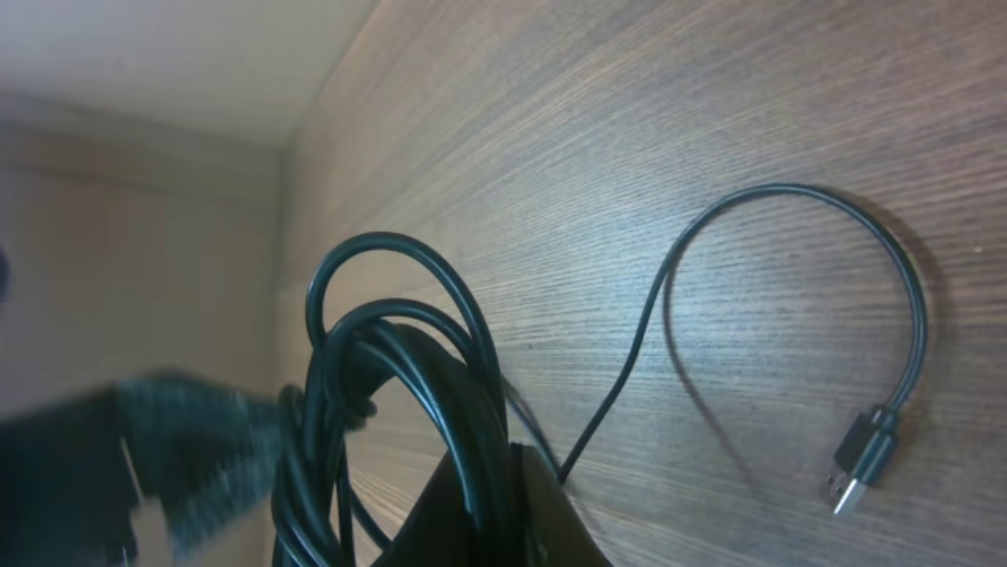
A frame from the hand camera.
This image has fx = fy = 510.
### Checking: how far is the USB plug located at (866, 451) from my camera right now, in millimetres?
The USB plug located at (866, 451) sits 156 mm from the camera.

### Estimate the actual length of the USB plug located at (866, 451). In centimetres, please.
The span of the USB plug located at (866, 451) along its longest direction is 3.7 cm.

